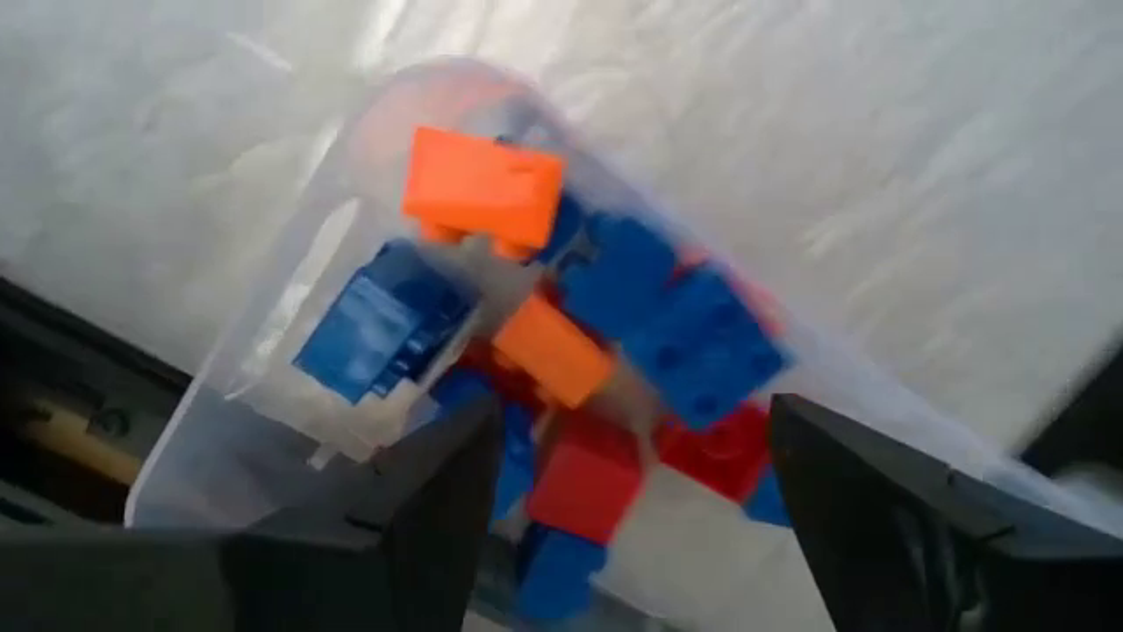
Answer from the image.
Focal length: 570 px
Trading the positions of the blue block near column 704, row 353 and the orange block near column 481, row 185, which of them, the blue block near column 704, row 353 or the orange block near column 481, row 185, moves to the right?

the orange block

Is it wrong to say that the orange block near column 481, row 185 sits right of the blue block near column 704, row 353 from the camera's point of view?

yes

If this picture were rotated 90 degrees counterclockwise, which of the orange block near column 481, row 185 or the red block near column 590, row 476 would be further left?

the orange block

